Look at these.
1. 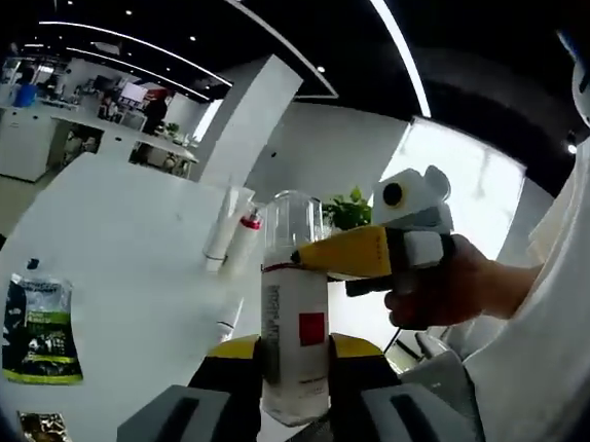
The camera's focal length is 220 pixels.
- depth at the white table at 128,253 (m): 0.31
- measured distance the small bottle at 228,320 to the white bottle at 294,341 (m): 0.23
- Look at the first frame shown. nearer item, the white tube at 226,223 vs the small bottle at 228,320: small bottle
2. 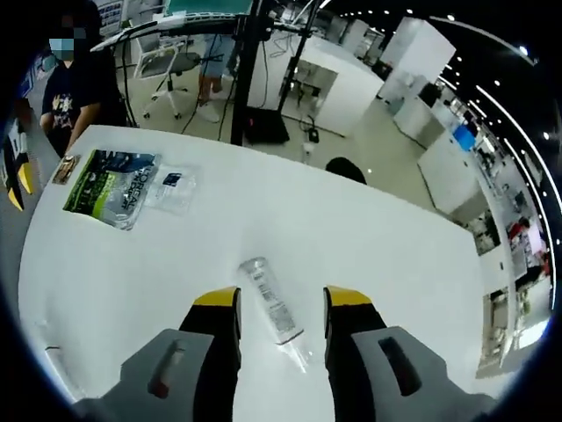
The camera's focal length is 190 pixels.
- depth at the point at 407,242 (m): 0.26
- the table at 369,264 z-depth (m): 0.22
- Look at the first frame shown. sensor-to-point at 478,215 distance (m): 1.82
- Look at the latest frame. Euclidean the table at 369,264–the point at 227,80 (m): 2.13
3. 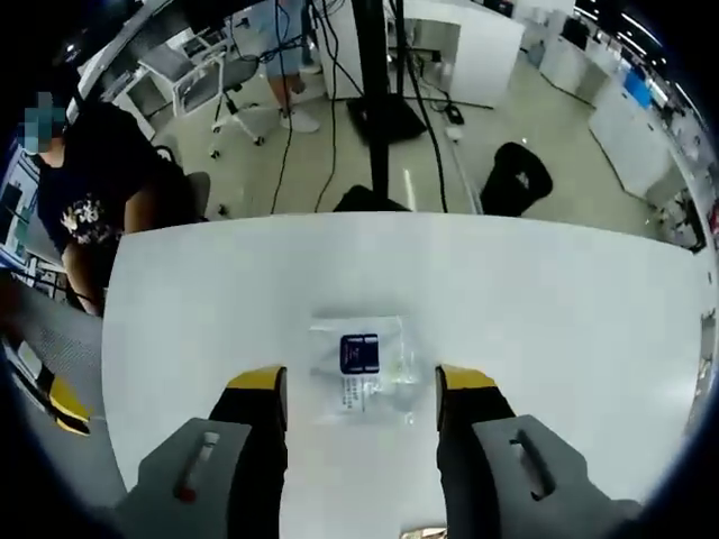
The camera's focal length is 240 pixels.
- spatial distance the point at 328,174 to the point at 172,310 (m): 1.08
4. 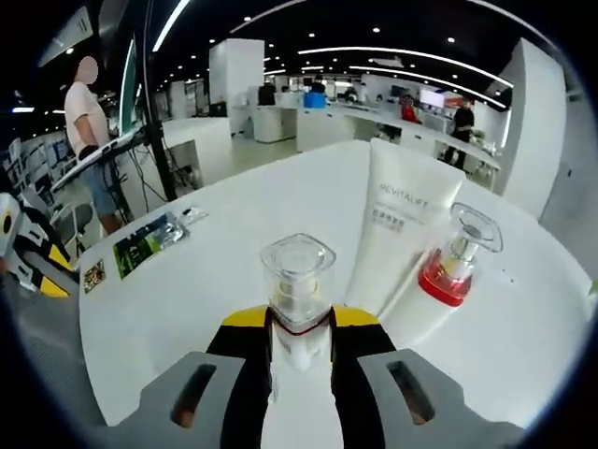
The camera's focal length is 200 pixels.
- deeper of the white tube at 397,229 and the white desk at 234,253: white desk
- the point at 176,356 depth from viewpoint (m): 0.14
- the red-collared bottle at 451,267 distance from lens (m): 0.09
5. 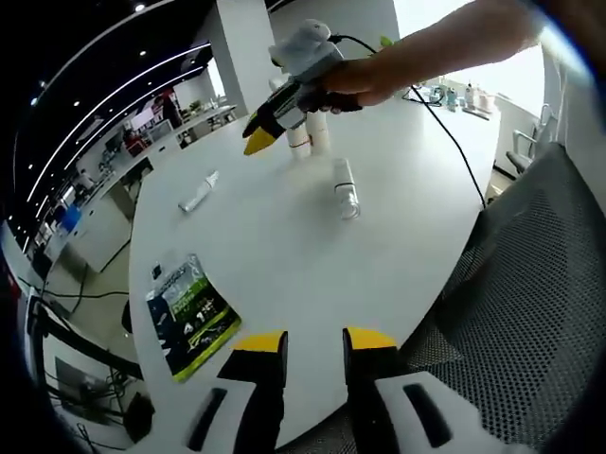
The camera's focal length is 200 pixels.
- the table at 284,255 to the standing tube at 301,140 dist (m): 0.26
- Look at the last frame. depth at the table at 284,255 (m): 0.24
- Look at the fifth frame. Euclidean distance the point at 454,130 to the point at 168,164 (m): 1.15
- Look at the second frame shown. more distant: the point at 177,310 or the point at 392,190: point at 392,190
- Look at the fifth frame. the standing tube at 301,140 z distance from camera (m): 0.37
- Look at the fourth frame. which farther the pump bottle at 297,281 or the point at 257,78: point at 257,78
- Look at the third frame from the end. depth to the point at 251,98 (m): 1.47
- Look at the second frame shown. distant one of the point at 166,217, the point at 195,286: point at 166,217
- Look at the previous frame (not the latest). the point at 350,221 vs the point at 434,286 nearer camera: point at 434,286
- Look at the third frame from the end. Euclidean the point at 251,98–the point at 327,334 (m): 2.16
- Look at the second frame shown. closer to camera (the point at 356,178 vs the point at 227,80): point at 356,178
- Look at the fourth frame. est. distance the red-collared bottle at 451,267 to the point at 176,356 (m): 0.26
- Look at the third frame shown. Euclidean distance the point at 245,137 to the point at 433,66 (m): 1.37
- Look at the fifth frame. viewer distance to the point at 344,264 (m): 0.21
